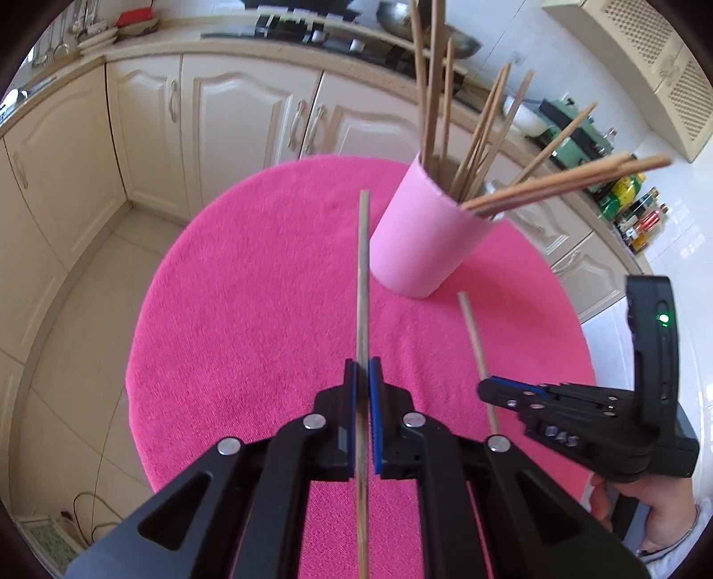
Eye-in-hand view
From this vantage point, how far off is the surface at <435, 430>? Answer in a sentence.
Measured from the camera, the surface at <435, 430> is 75 mm away.

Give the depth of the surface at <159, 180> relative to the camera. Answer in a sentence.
The camera is separated from the surface at <159, 180> by 752 mm.

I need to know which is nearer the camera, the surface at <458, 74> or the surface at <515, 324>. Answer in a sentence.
Between the surface at <458, 74> and the surface at <515, 324>, the one closer to the camera is the surface at <515, 324>.

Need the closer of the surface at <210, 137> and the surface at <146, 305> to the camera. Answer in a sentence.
The nearer to the camera, of the surface at <210, 137> and the surface at <146, 305>, is the surface at <146, 305>.

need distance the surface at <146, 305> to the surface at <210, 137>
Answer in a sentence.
The estimated distance from the surface at <210, 137> to the surface at <146, 305> is 686 mm.

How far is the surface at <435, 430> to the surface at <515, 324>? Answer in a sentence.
A straight line from the surface at <435, 430> to the surface at <515, 324> would be 270 mm long.

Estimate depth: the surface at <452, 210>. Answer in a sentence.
The z-distance from the camera to the surface at <452, 210> is 164 mm.

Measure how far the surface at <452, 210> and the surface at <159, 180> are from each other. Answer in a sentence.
Between the surface at <452, 210> and the surface at <159, 180>, the distance is 1064 mm.

